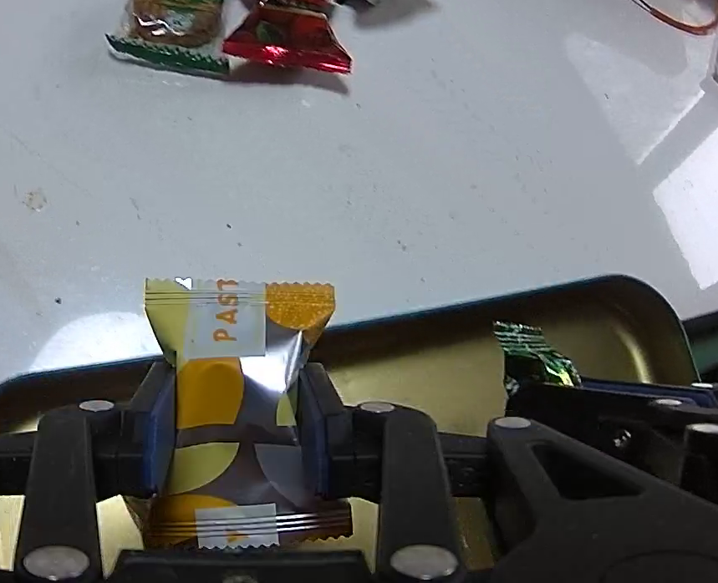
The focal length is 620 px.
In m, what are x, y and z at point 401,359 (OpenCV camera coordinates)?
(0.018, 0.028, 0.258)

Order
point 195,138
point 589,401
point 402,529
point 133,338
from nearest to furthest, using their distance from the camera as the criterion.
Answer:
point 402,529, point 589,401, point 133,338, point 195,138

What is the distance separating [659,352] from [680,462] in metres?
0.187

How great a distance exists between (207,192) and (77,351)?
0.094 meters

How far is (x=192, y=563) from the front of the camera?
6.1cm

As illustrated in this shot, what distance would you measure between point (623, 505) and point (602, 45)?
1.362 feet

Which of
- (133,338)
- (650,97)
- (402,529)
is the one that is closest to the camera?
(402,529)

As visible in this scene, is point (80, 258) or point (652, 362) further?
point (652, 362)

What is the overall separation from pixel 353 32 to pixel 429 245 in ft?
0.458

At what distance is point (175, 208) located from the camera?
26.7 cm

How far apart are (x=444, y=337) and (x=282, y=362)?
0.411 ft

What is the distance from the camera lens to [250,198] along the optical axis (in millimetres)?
279

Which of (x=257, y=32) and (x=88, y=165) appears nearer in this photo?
(x=88, y=165)

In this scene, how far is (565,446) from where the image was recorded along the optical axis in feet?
0.314

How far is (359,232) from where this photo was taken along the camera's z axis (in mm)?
287

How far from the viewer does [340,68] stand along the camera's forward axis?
11.97 inches

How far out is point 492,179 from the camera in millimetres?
322

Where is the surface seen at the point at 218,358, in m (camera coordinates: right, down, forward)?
(-0.033, 0.016, 0.147)

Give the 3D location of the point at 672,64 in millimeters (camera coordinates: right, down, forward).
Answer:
(255, -168, 424)

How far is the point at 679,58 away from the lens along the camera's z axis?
0.432m

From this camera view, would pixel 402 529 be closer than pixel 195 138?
Yes

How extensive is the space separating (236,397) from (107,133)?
18.7 cm

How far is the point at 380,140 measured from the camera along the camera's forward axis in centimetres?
31.2
